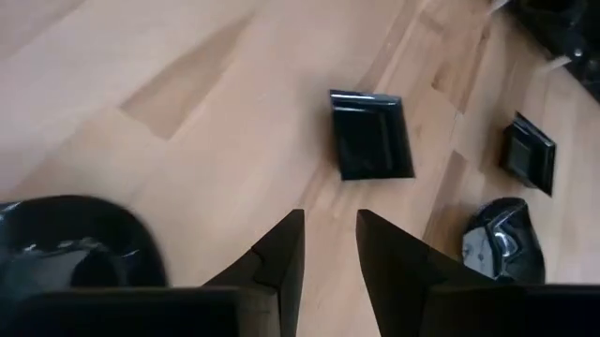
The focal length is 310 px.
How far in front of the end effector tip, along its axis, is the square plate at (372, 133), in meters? Approx. 0.119 m.
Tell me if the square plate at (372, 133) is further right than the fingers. Yes
